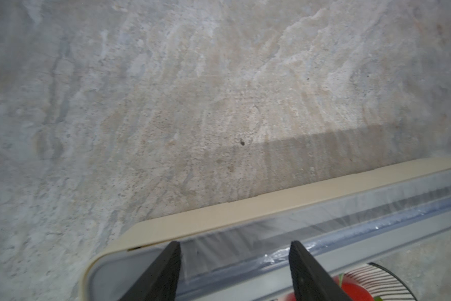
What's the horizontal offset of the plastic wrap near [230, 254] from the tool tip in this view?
0.3 centimetres left
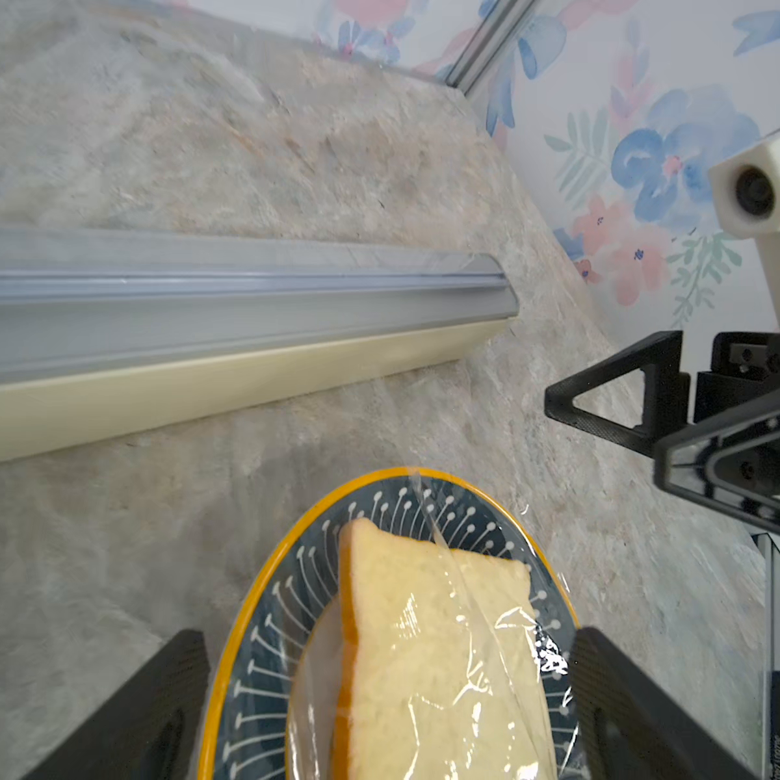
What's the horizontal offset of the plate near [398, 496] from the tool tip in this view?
0.3 centimetres right
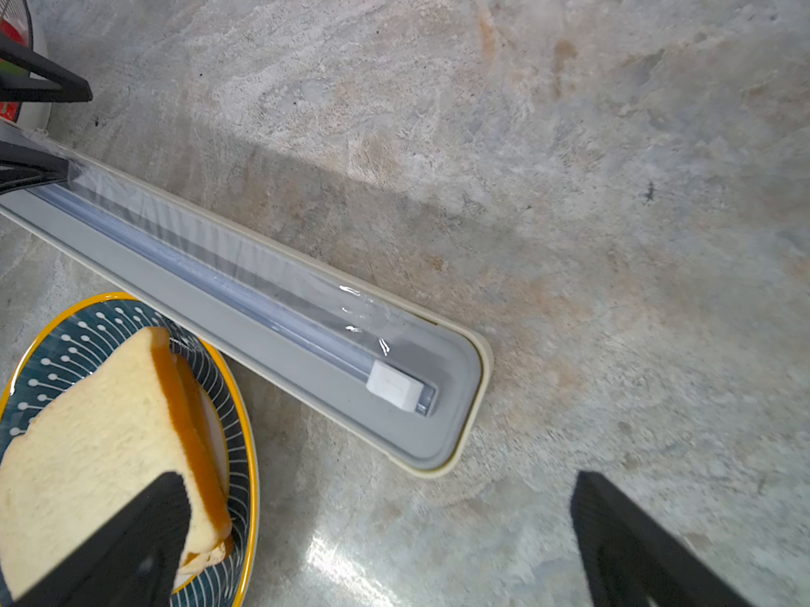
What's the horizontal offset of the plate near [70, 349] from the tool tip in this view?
21.0 centimetres left
